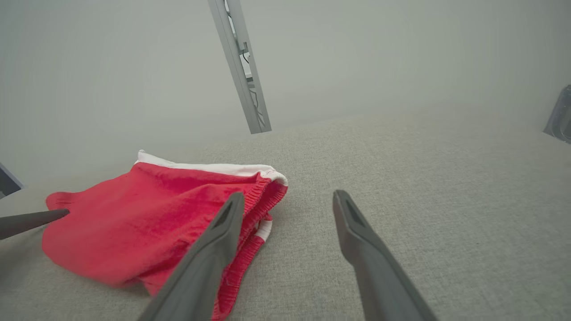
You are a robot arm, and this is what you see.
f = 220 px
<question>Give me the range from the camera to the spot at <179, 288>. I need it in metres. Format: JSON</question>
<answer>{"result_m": 0.060}</answer>
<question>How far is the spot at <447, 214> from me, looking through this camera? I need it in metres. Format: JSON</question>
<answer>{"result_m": 0.180}</answer>
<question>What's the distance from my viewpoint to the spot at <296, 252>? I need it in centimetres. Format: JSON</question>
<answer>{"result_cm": 17.7}</answer>
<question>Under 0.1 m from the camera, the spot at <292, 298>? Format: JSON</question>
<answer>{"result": false}</answer>
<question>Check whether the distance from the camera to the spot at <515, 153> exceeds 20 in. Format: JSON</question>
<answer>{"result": false}</answer>
